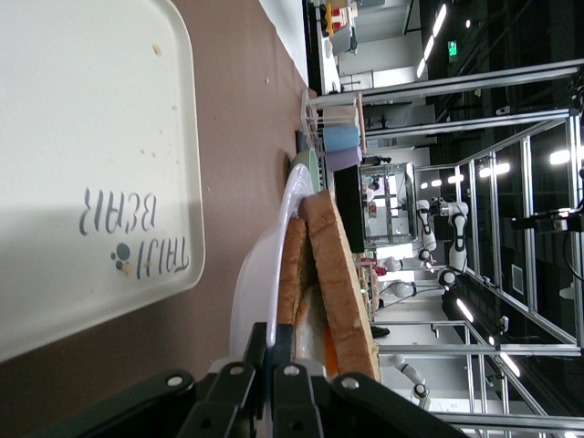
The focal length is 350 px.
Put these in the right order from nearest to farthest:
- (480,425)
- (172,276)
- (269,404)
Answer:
1. (269,404)
2. (172,276)
3. (480,425)

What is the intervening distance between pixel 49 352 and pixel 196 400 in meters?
0.14

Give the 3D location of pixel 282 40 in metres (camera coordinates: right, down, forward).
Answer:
(-0.031, -0.453, 0.874)

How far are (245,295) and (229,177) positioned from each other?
312mm

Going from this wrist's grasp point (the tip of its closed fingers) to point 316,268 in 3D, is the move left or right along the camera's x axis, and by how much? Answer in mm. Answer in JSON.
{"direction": "right", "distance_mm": 23}

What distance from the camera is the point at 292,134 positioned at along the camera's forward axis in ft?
2.94

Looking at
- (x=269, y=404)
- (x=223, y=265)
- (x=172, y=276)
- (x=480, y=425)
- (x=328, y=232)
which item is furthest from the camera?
(x=480, y=425)

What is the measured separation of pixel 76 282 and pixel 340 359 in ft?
0.54

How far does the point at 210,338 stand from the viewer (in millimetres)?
379

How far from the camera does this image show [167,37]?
0.33 meters

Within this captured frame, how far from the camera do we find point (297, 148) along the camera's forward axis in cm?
94.5

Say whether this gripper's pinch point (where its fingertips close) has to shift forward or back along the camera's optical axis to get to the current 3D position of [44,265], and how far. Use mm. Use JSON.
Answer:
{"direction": "forward", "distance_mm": 29}

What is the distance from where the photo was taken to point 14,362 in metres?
0.17

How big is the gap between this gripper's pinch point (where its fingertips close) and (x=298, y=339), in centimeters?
1.4

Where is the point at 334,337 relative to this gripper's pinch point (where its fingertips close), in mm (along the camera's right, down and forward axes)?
(30, -4, 16)

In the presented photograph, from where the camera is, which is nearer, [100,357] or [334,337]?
[334,337]

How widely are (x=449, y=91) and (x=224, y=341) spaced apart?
44.15 inches

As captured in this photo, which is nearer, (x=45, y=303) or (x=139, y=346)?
(x=45, y=303)

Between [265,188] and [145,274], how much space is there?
36.7 centimetres

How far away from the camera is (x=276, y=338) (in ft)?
0.48

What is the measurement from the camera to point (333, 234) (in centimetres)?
21.6

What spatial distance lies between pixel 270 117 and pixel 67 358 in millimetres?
583

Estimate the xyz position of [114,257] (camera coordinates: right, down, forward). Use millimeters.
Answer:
(-127, 24, 247)

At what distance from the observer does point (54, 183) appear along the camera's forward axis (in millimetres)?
204

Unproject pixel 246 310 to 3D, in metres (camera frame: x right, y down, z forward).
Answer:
(-0.024, 0.043, 0.174)

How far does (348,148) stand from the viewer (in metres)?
1.09

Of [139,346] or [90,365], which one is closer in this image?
[90,365]
